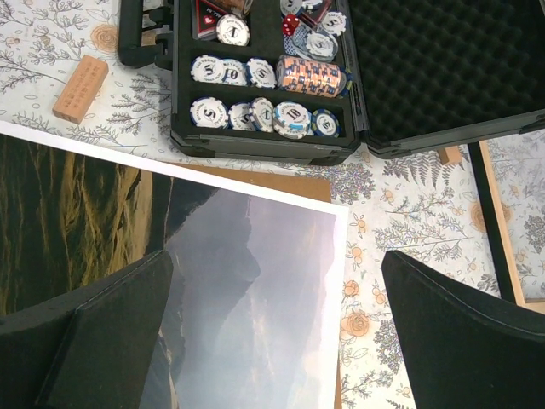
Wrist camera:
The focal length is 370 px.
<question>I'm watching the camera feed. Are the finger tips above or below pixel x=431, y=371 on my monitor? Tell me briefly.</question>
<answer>The finger tips appear above pixel x=431, y=371 in the frame.</answer>
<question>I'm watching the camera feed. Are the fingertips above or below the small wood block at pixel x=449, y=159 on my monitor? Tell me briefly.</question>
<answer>The fingertips appear below the small wood block at pixel x=449, y=159 in the 2D image.</answer>
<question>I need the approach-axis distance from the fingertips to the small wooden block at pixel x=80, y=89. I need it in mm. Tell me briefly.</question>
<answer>253mm along the approach axis.</answer>
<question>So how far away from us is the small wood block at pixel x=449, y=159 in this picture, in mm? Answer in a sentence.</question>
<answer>The camera is 512mm from the small wood block at pixel x=449, y=159.</answer>
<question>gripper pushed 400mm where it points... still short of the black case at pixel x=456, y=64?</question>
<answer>no</answer>
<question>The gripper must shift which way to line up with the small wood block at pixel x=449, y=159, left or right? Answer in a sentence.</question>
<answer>I'm going with right.</answer>
